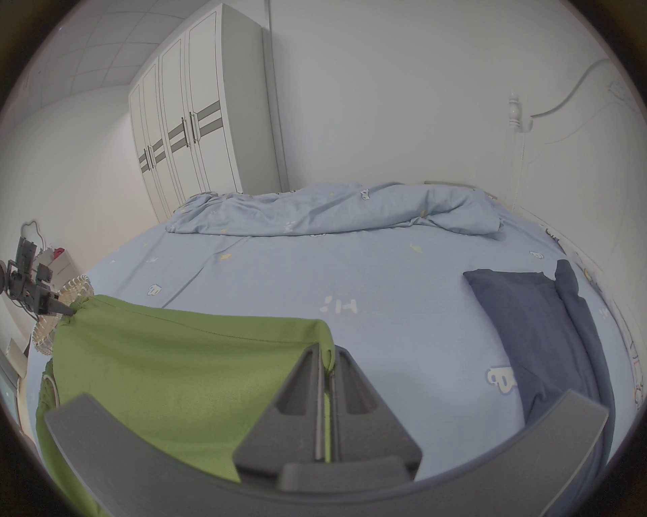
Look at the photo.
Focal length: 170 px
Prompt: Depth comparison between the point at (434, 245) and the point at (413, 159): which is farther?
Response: point at (413, 159)

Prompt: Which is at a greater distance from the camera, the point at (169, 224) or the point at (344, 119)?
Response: point at (344, 119)

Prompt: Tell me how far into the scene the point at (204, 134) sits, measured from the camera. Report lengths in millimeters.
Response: 879

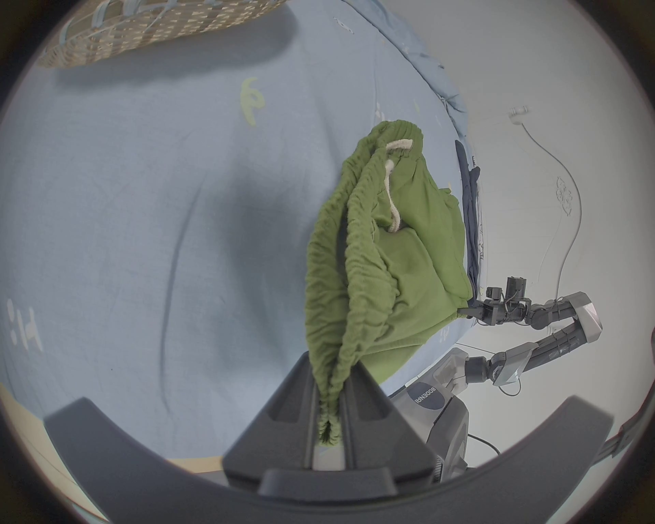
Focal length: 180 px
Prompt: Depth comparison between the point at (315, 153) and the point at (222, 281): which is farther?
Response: point at (315, 153)

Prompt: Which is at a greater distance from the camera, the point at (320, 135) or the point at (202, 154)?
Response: point at (320, 135)

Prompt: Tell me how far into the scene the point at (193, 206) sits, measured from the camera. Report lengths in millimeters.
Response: 85

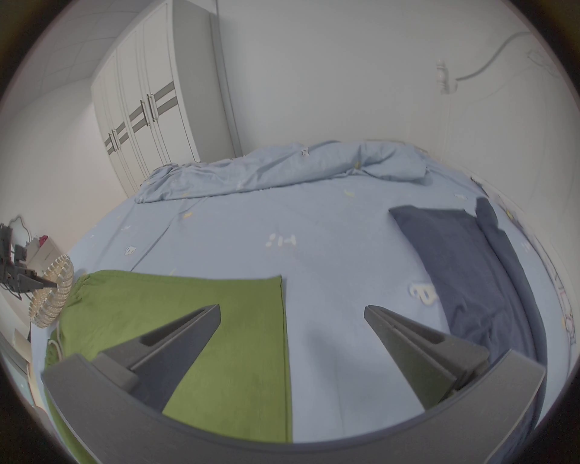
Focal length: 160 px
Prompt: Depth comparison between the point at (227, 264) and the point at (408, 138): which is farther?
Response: point at (408, 138)

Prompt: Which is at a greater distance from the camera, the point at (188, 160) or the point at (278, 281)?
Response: point at (188, 160)

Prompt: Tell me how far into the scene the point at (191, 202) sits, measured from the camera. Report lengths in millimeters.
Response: 455

